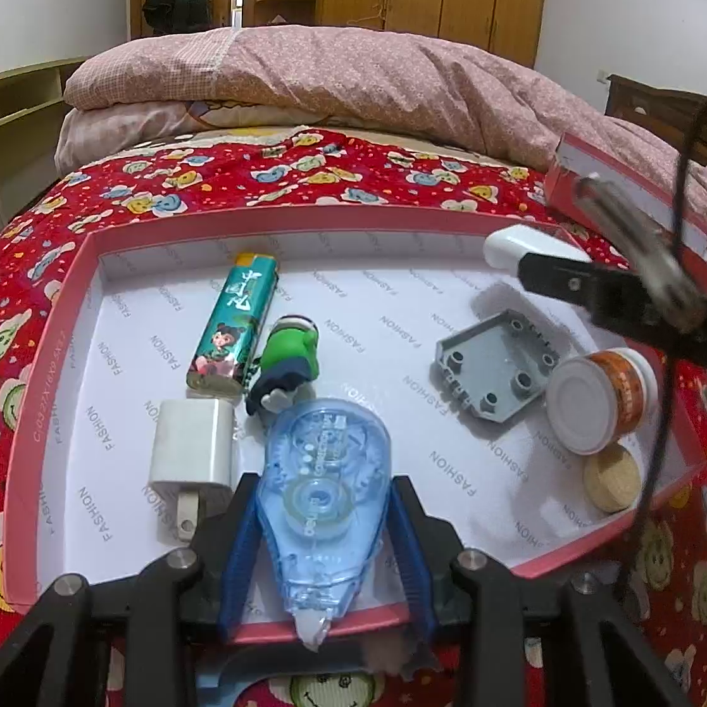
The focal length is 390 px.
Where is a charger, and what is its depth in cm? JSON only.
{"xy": [192, 452], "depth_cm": 10.9}
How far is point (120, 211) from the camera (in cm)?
26.7
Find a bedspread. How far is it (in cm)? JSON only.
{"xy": [223, 163], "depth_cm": 33.6}
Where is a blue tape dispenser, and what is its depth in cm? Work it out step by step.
Pixel: (322, 489)
Edges: (257, 510), (379, 535)
Span in pixels = sqrt((379 - 257)^2 + (535 - 510)^2) = 125 px
True span: about 3.5 cm
Distance from the camera = focal length * true span / span in pixels = 390 * 3.5 / 125 = 10.9 cm
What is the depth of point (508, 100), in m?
0.50
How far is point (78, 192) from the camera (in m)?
0.31
